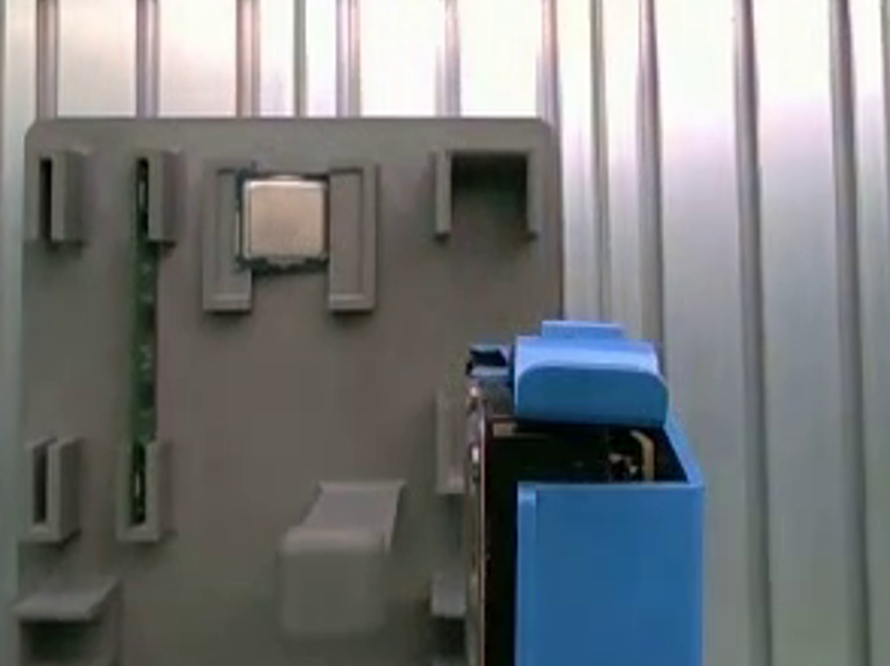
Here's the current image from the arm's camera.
<question>Would you say the small square silver processor chip at pixel (283, 210) is wider than 0.55 inches? Write 1 for yes and 0 for no.</question>
<answer>1</answer>
